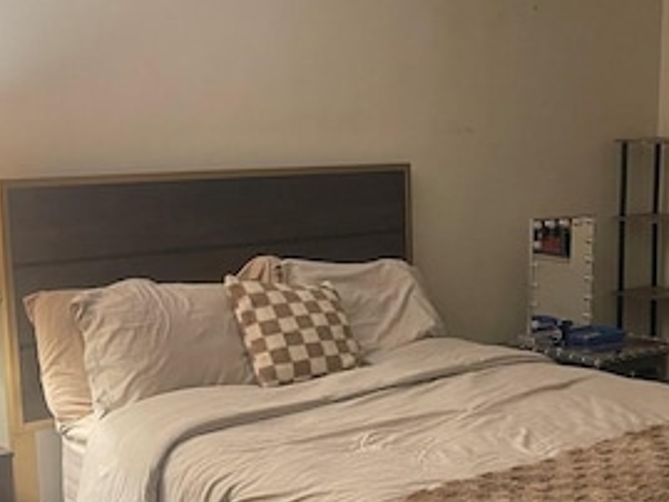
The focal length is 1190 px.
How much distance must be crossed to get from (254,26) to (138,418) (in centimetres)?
146

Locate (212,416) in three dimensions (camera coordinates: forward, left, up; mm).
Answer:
(3088, 308, -425)

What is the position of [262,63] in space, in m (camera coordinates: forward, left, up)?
(4.01, 0.23, 0.62)

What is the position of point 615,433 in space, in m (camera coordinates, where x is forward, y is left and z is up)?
(3.02, -0.73, -0.48)

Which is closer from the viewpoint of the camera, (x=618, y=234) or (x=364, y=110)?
(x=364, y=110)

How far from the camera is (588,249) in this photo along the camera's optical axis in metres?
4.84

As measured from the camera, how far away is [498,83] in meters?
4.65

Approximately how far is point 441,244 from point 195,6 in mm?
1326

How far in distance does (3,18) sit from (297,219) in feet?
3.67

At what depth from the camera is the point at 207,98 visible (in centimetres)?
390

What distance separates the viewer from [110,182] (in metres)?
3.65

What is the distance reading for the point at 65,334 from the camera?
3452 mm

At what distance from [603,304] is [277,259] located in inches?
71.7

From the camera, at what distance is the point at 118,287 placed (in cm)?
352

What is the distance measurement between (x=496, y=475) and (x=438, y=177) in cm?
204

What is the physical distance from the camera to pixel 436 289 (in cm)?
457

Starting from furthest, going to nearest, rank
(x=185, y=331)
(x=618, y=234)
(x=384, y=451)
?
1. (x=618, y=234)
2. (x=185, y=331)
3. (x=384, y=451)

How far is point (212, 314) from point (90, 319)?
347 millimetres

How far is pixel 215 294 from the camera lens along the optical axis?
11.9 feet

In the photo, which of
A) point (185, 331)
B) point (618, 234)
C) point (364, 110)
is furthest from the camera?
point (618, 234)

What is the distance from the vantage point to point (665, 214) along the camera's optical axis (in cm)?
516

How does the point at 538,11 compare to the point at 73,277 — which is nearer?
the point at 73,277

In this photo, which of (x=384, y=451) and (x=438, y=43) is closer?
(x=384, y=451)
